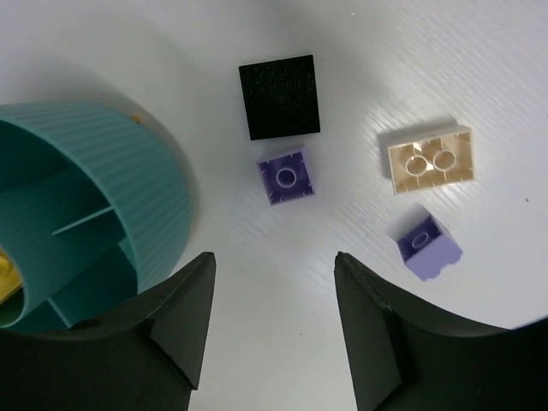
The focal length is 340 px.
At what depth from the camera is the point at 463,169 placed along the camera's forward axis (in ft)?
0.656

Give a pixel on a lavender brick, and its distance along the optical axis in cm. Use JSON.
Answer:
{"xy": [424, 247], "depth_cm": 21.6}

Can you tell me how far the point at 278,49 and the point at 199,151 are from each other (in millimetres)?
88

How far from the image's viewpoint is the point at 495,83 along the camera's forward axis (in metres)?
0.198

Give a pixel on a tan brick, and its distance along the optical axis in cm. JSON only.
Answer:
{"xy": [428, 159], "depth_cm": 20.2}

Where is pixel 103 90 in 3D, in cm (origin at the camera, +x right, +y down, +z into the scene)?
(-12.5, -8.4, 23.6)

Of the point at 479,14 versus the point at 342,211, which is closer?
the point at 479,14

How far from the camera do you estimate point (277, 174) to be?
0.720 feet

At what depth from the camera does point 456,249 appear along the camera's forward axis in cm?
21.1

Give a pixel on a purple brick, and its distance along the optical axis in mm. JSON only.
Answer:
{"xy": [287, 177], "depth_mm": 220}

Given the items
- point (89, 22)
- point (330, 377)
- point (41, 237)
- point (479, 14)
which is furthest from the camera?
point (330, 377)

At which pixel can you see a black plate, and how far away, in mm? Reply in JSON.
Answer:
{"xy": [280, 96], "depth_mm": 217}

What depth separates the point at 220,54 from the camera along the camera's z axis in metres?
0.216

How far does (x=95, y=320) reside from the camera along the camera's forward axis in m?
0.077

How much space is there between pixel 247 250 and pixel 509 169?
7.51 inches

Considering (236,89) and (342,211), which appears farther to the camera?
(342,211)

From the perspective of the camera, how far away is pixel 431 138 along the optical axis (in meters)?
0.195

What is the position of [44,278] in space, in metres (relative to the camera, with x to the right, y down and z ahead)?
(-0.116, 0.034, 0.165)

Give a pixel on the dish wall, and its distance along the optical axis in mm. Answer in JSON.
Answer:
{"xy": [129, 197], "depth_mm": 170}

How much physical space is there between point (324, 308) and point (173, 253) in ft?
0.436

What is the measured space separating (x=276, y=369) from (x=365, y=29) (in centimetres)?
28.4

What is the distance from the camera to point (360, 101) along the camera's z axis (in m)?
0.214
